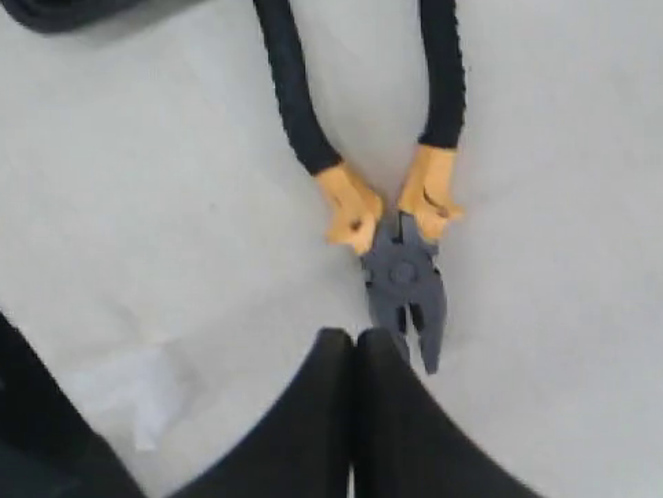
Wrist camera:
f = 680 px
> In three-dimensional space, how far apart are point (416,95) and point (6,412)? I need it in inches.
Around 7 in.
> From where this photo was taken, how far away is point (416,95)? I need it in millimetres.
Estimated at 240 mm.
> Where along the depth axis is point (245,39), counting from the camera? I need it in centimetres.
23 cm.
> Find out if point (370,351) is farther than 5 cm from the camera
Yes
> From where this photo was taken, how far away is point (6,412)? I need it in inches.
Maybe 10 in.
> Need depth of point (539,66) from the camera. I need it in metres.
0.24 m from the camera.
